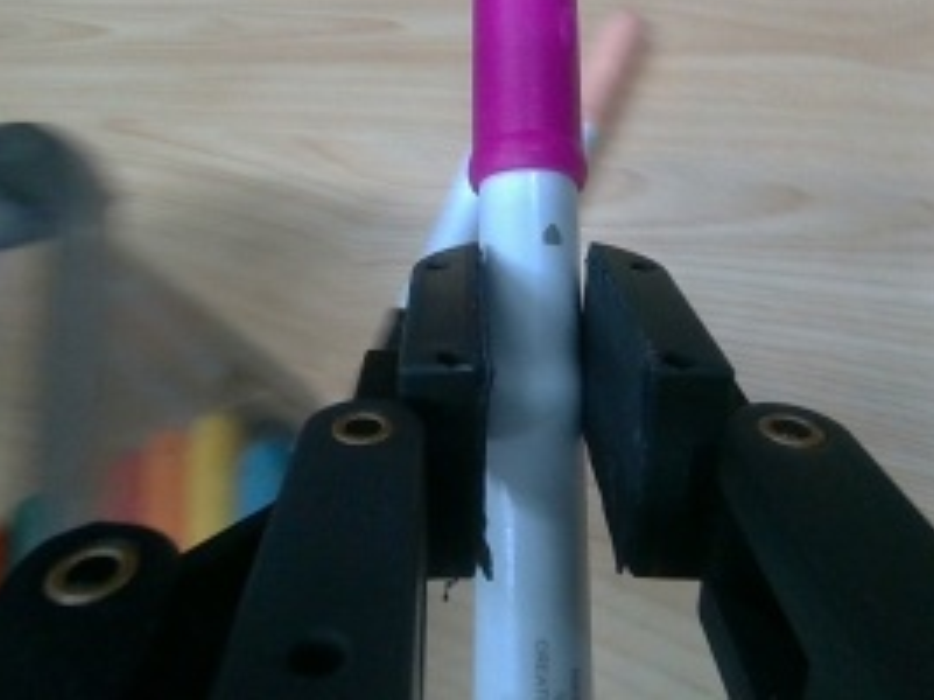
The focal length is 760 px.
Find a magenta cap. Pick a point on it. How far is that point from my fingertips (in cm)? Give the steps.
Where the fingertips would meet: at (517, 323), depth ~ 11.2 cm
Magenta cap: at (522, 54), depth ~ 10.6 cm
Forward = object depth - fingertip depth = 10.6 - 11.2 = -0.6 cm
Right of the fingertips ~ 0.0 cm
Down from the fingertips ~ -3.8 cm
Straight-line distance = sqrt(forward**2 + right**2 + down**2) = sqrt((-0.6)**2 + 0.0**2 + (-3.8)**2) = 3.8 cm
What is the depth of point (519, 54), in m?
0.106
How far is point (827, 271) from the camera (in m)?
0.213
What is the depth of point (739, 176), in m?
0.233
